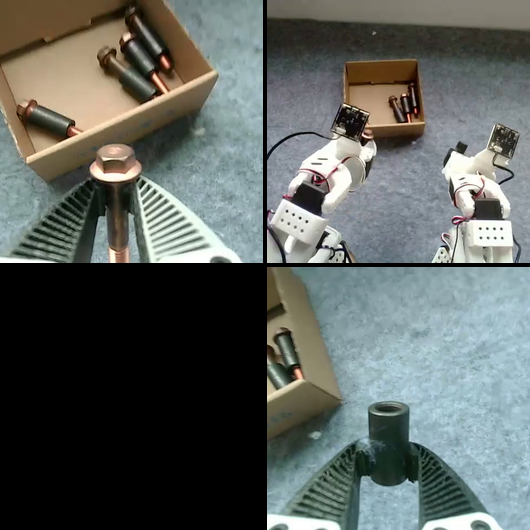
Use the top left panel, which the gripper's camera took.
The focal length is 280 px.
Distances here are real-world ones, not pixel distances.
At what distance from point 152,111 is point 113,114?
2.09 inches

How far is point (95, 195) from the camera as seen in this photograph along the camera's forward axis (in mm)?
115

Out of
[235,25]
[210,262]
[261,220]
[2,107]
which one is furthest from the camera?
[235,25]

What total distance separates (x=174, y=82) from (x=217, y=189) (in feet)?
0.342

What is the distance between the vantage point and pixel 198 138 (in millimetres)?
241

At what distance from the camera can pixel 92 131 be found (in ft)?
0.612

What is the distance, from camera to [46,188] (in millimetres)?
221

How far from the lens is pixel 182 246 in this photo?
0.085 m

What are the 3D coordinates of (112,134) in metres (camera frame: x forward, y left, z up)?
(0.202, 0.014, -0.002)

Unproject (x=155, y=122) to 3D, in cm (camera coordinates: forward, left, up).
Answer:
(22.5, -1.9, 0.7)

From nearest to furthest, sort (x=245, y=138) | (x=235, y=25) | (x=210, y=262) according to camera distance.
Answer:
(x=210, y=262)
(x=245, y=138)
(x=235, y=25)

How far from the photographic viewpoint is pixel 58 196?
219 mm

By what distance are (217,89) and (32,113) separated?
165 millimetres

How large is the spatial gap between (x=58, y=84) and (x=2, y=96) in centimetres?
6.0

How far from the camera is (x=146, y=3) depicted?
0.866 ft

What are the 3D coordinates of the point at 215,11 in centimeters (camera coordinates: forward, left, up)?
(29.6, -8.7, 12.4)

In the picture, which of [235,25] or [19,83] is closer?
[19,83]

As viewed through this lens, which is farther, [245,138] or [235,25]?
[235,25]

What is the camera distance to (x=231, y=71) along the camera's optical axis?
26.8 cm

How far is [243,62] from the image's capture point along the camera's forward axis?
27.2 cm

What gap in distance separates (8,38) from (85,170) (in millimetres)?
140

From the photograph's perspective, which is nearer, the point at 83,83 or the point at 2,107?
the point at 2,107

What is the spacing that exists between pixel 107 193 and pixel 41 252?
42 millimetres
